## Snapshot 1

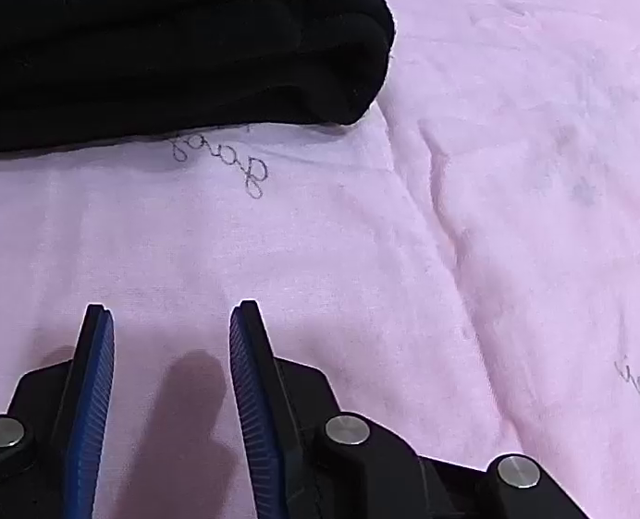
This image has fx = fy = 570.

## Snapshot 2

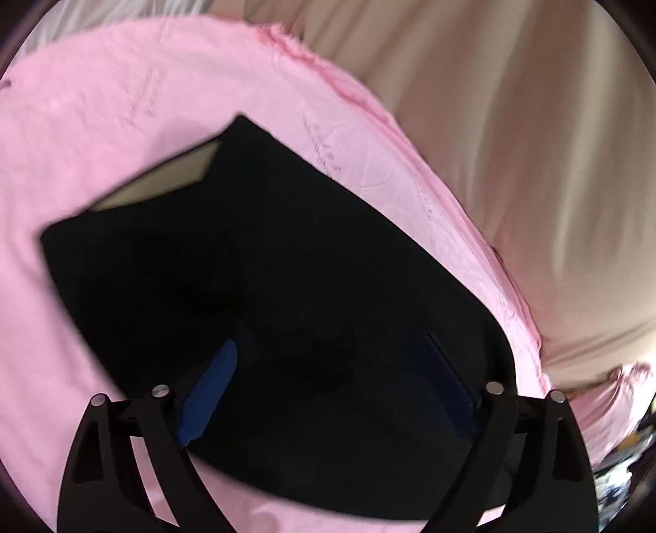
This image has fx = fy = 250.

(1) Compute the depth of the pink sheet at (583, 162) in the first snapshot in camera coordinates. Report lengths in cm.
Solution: ~19.6cm
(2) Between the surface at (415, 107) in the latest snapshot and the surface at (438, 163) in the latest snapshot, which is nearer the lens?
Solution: the surface at (415, 107) in the latest snapshot
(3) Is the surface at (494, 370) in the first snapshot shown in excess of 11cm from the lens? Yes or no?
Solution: yes
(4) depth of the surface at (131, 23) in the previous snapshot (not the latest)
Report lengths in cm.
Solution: ~14.1cm
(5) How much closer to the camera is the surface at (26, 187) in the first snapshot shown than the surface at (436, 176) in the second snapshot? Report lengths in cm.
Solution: 26.9cm
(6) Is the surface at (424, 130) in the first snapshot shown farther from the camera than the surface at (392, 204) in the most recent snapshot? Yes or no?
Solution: no
